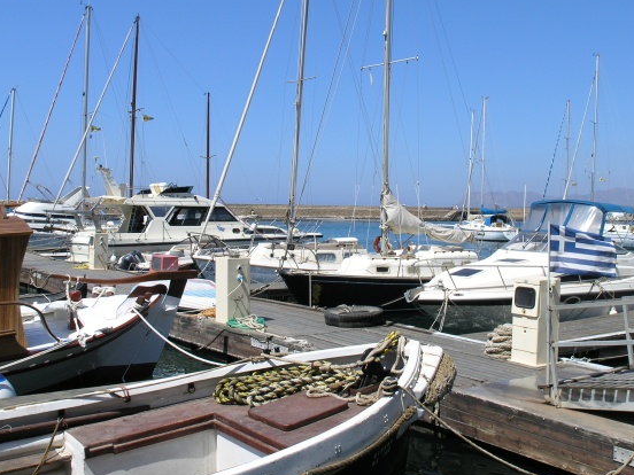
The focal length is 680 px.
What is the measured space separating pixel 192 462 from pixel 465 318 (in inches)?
425

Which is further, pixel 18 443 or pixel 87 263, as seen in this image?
pixel 87 263

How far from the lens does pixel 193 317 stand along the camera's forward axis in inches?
586

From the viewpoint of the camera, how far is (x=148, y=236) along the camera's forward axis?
29.0 metres

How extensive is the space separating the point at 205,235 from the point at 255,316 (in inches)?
493

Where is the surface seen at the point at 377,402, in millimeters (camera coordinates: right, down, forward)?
(565, 1528, 6346)

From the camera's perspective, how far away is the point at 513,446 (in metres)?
7.79

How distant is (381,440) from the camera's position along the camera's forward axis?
605 centimetres

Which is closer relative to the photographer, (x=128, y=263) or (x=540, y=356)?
(x=540, y=356)

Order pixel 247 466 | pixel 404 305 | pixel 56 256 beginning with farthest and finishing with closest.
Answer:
pixel 56 256 → pixel 404 305 → pixel 247 466

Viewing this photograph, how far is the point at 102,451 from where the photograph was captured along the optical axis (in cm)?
555

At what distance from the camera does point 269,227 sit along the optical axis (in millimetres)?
31199

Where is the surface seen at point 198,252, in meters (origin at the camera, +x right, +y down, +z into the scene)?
(-4.09, 0.52, 23.76)

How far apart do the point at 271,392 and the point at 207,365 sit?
787 centimetres

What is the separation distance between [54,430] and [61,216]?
1444 inches

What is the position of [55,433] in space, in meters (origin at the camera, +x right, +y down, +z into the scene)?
(-2.15, 1.61, 5.83)

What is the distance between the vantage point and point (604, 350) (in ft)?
38.9

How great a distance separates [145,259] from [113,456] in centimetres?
2023

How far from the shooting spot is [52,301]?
12486mm

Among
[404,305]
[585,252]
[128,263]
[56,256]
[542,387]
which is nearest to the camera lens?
[542,387]

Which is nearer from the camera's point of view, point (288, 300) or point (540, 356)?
point (540, 356)

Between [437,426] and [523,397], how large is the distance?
4.34ft

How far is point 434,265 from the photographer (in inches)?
754
